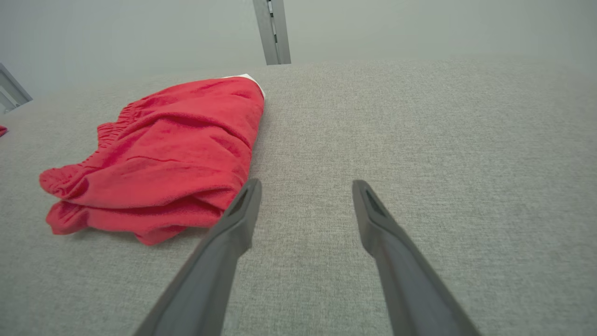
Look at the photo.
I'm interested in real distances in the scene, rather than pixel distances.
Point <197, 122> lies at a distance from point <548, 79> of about 39.6cm.
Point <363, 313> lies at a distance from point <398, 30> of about 66.9cm.
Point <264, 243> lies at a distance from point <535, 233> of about 16.9cm.
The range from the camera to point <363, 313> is 12.1cm.
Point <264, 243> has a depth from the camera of 15.2cm.
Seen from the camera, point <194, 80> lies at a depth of 36.6cm.
